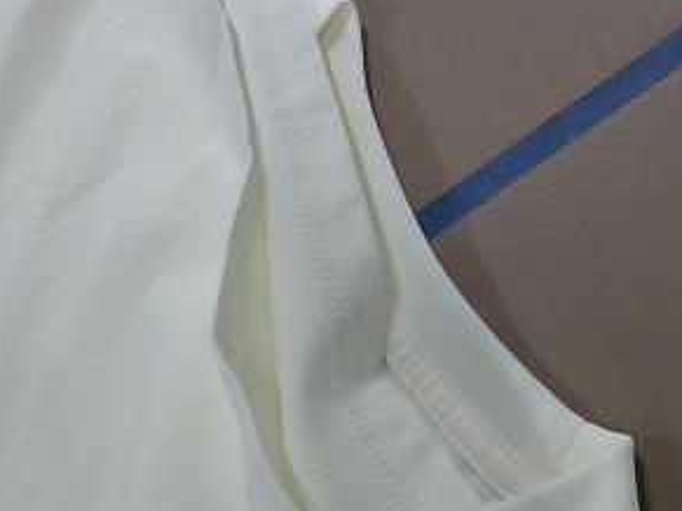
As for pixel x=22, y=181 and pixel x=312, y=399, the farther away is pixel x=22, y=181.
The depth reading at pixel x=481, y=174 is 30.7cm.
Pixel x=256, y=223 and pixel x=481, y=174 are 7.0cm apart.
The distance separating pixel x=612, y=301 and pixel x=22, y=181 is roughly 23.4cm.
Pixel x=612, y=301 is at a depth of 27.3cm.
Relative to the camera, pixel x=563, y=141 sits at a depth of 29.5cm.
